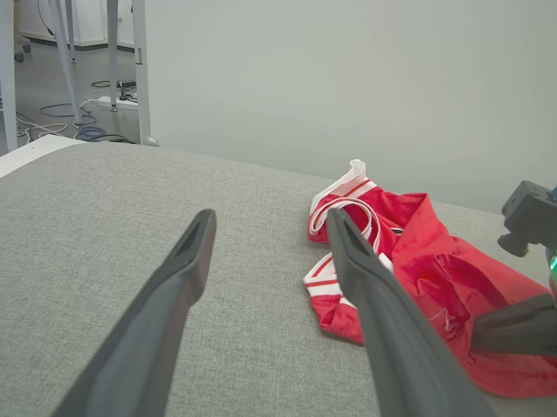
Operator: The pale wall seen at (353, 69) and the garment seen at (440, 272): which of them is farther from the lens?
Robot: The pale wall
Operator: The surface at (164, 280) and the surface at (199, 84): which of them is farther from the lens?
Robot: The surface at (199, 84)
Operator: The surface at (477, 142) and the surface at (231, 340): which of them is farther from the lens?
Robot: The surface at (477, 142)
Operator: The surface at (83, 47) and the surface at (352, 273): which of them is farther from the lens?
Robot: The surface at (83, 47)
Operator: Can you tell how far the surface at (69, 86) is from the camera? A rough figure will do.
Robot: 114 cm
Operator: What distance is there between the surface at (352, 273) and the surface at (69, 86)? A rough figure will do.
Robot: 152 cm
